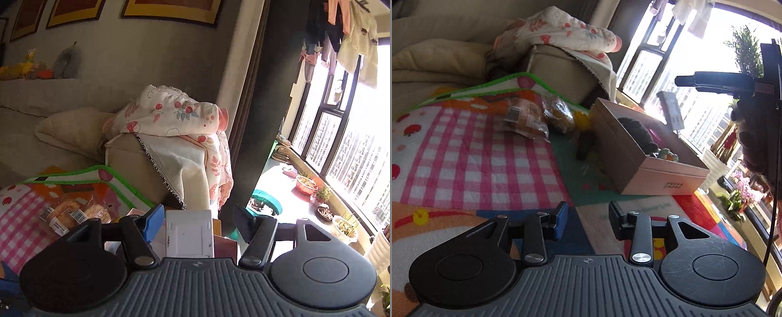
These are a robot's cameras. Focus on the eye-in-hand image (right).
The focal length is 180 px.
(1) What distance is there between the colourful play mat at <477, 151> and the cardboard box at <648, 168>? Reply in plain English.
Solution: The distance of the colourful play mat at <477, 151> from the cardboard box at <648, 168> is about 22.0cm.
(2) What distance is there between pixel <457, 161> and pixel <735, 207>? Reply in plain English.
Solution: The distance of pixel <457, 161> from pixel <735, 207> is about 176.1cm.
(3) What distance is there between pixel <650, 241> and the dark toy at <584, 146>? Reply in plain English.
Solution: The distance of pixel <650, 241> from the dark toy at <584, 146> is about 23.2cm.
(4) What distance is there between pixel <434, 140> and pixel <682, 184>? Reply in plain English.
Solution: The distance of pixel <434, 140> from pixel <682, 184> is about 39.1cm.
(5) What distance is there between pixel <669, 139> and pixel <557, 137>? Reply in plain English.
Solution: The distance of pixel <669, 139> from pixel <557, 137> is about 27.0cm.
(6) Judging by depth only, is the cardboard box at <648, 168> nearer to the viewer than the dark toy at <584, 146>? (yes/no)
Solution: Yes.
